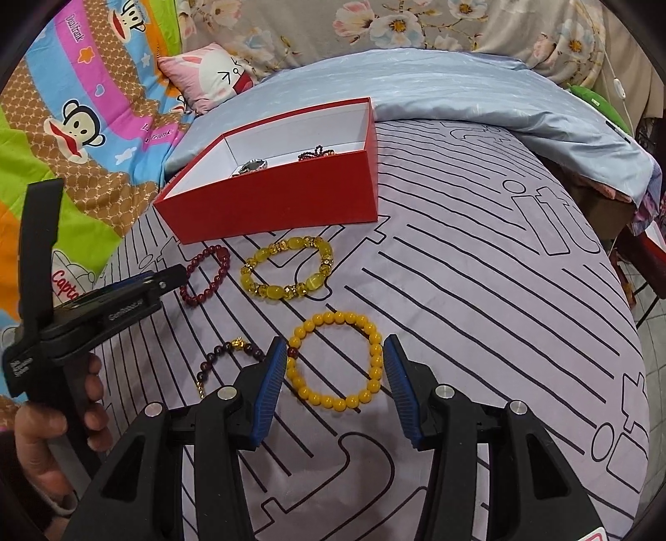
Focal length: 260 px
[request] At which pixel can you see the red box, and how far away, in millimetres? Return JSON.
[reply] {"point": [283, 196], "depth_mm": 200}
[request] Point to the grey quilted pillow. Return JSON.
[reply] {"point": null}
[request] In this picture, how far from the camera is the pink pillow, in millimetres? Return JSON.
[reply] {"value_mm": 673}
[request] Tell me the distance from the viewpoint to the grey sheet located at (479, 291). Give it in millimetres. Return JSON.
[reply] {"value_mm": 152}
